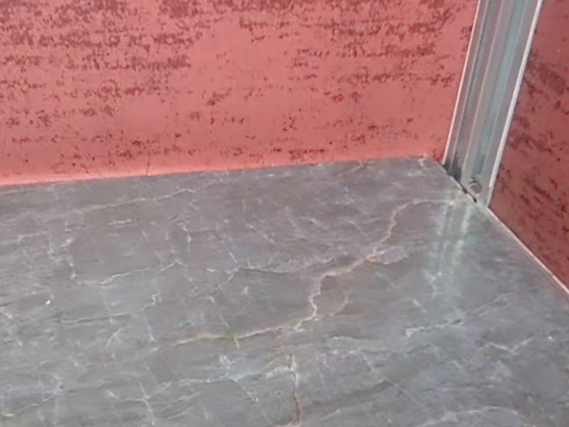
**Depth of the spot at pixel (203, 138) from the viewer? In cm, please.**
48.5 centimeters

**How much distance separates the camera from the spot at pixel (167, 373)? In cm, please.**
28.1 centimeters

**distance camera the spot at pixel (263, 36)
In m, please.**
0.458 meters

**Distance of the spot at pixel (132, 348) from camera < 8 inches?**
no

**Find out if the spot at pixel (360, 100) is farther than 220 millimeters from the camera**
yes

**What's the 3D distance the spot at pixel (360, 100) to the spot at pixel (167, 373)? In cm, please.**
30.0 centimeters

